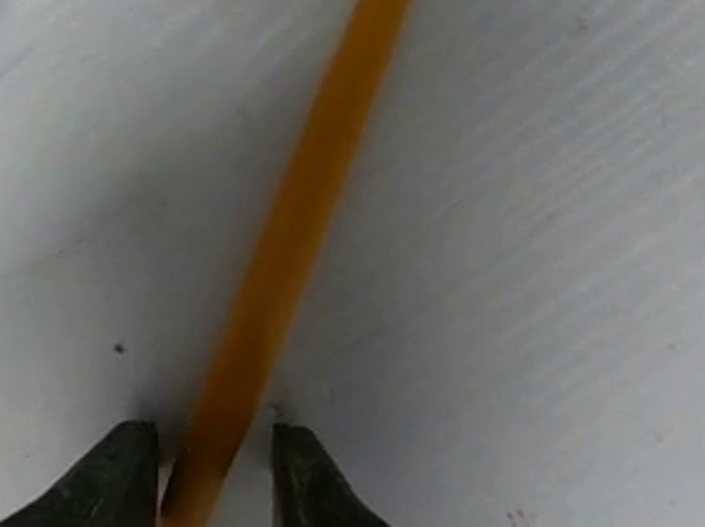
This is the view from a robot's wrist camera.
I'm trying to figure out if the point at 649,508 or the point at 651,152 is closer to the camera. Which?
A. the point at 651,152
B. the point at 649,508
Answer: A
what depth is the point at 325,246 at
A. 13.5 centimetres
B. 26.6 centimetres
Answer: A
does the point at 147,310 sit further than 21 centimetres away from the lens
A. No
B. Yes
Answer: A
